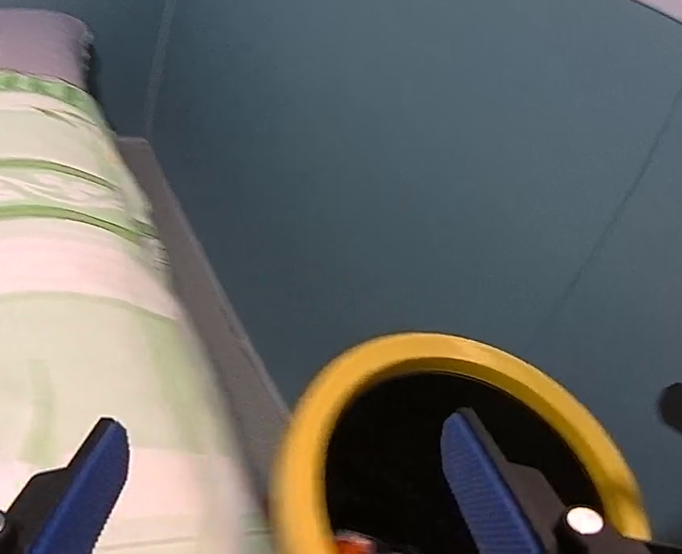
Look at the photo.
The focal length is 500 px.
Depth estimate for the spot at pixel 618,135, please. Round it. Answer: Approx. 39 centimetres.
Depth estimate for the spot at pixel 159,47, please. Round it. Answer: Approx. 143 centimetres.
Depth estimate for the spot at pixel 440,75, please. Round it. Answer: Approx. 55 centimetres.
